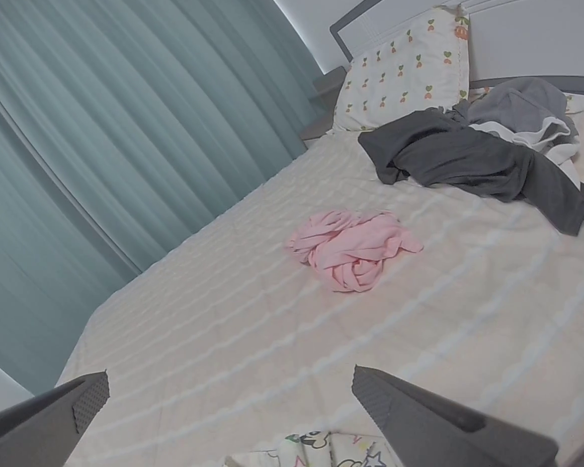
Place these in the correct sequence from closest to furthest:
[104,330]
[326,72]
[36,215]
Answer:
[104,330] → [36,215] → [326,72]

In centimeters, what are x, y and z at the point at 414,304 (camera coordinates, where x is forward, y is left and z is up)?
(35.1, -17.2, -9.4)

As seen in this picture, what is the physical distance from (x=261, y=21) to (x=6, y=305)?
8.339 feet

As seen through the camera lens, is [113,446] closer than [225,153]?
Yes

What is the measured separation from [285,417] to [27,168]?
1.733 metres

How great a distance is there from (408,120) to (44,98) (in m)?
1.703

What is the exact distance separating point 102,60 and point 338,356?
168.3 centimetres

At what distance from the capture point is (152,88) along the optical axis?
1178 millimetres

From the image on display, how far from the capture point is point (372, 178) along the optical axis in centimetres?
70.3

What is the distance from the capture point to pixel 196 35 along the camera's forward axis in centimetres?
119.3

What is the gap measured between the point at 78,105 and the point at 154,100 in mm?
437

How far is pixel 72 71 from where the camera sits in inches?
37.64

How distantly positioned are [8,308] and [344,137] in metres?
2.309

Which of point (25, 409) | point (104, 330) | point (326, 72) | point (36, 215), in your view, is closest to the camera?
point (25, 409)

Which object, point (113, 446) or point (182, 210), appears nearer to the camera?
point (113, 446)

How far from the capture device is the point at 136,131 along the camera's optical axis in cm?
120.1

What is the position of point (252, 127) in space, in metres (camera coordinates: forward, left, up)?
(1.472, 0.211, 0.622)

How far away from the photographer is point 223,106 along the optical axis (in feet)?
4.484

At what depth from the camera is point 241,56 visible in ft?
4.413

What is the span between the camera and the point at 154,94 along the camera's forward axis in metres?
1.189

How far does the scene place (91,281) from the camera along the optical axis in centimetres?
128.4

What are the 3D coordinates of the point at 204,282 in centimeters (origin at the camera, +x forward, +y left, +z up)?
(74.4, 26.0, -15.0)

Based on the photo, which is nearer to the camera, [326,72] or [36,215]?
[36,215]
